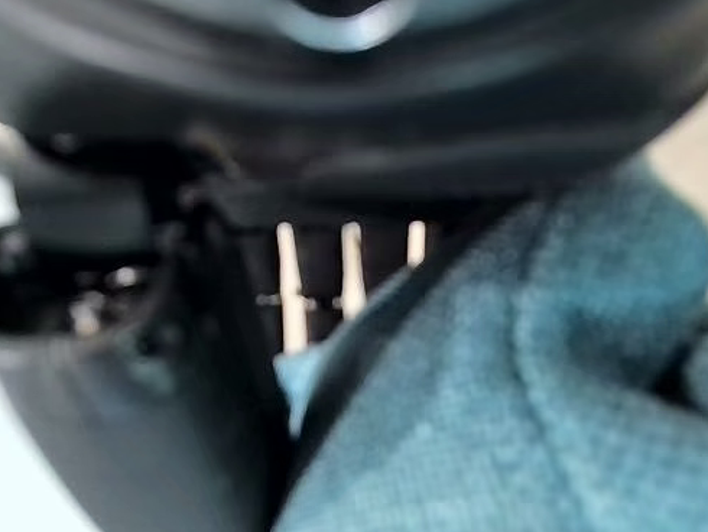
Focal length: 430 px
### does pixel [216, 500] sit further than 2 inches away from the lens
yes

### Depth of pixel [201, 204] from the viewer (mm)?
75

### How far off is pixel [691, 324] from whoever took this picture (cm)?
6.1

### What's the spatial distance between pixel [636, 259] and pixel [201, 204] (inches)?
2.7

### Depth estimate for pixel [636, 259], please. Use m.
0.062

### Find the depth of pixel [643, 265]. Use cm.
6.1

